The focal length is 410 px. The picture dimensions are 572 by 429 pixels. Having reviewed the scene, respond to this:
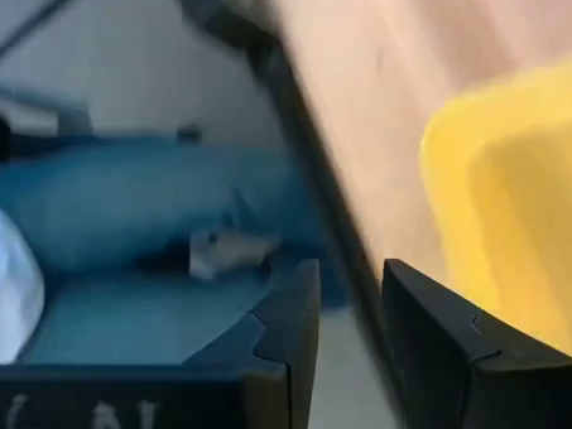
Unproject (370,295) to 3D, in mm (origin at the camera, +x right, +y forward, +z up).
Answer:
(42, 199, -40)

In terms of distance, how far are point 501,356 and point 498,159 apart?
5.42 inches

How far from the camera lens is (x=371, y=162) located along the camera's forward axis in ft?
0.65

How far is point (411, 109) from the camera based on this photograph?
0.19 m

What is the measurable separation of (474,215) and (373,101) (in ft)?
0.24

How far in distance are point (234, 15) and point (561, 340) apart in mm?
220

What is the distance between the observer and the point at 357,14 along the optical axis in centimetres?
19.8

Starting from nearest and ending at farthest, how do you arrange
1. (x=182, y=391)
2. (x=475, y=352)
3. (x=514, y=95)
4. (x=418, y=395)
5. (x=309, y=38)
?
(x=182, y=391) → (x=475, y=352) → (x=418, y=395) → (x=514, y=95) → (x=309, y=38)

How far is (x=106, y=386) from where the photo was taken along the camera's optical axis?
0.04 meters

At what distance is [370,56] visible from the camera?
196mm

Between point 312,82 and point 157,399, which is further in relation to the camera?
point 312,82

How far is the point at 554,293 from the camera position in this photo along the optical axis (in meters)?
0.16

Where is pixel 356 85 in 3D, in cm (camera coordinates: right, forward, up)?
(3.5, 20.0, 6.4)

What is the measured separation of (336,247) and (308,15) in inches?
4.74

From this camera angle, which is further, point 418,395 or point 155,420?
point 418,395

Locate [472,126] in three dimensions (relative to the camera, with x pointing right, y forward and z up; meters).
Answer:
(0.084, 0.177, 0.039)

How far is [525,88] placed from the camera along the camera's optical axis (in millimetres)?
166

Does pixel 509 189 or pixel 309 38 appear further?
pixel 309 38

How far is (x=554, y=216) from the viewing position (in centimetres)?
16.3

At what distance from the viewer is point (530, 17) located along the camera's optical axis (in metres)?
0.16

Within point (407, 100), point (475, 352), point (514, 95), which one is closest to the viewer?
point (475, 352)

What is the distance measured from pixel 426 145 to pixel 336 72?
5.9cm

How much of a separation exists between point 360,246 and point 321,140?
5.8 centimetres
